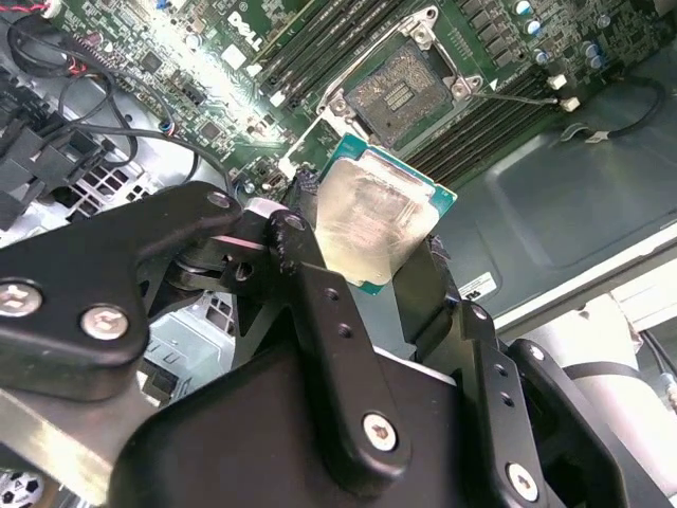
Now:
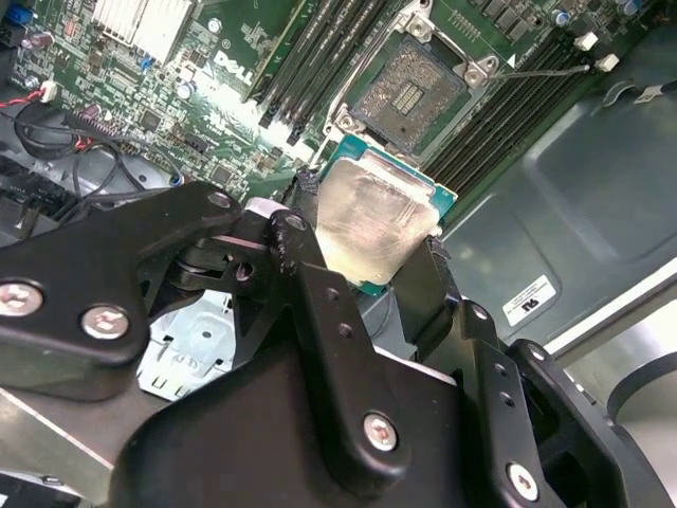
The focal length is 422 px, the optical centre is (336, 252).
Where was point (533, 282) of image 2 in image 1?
[478, 276]
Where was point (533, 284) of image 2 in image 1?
[478, 278]
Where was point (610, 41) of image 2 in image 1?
[575, 87]
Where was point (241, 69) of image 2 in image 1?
[252, 34]
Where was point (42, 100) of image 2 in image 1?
[44, 15]
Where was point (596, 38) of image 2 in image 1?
[565, 81]
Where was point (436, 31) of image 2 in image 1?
[435, 42]
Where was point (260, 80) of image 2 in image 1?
[271, 48]
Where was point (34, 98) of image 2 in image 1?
[36, 11]
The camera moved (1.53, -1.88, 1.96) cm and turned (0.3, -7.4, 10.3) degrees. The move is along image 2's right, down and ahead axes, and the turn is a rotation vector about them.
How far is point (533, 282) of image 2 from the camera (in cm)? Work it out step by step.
Match in image 1: (478, 276)
Lens distortion: small
Without the rotation = (478, 276) rotated by (-0.3, 7.4, -10.3) degrees = (544, 247)
Disparity in y = 247 - 282 = -35 px
Pixels from centre = 247 - 252 = -5 px
Depth = (focal length · move down - pixels from centre · move ahead) / disparity = (422 · (-1.88) - (-5) · 1.96) / (-35) = (-793.36 - (-9.8)) / (-35) = -783.56 / (-35) = 22.4 cm
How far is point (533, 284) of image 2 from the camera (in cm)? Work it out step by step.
Match in image 1: (478, 278)
Lens distortion: small
Without the rotation = (478, 278) rotated by (-0.3, 7.4, -10.3) degrees = (544, 249)
Disparity in y = 249 - 284 = -35 px
Pixels from centre = 249 - 252 = -3 px
Depth = (focal length · move down - pixels from centre · move ahead) / disparity = (422 · (-1.88) - (-3) · 1.96) / (-35) = (-793.36 - (-5.88)) / (-35) = -787.48 / (-35) = 22.5 cm
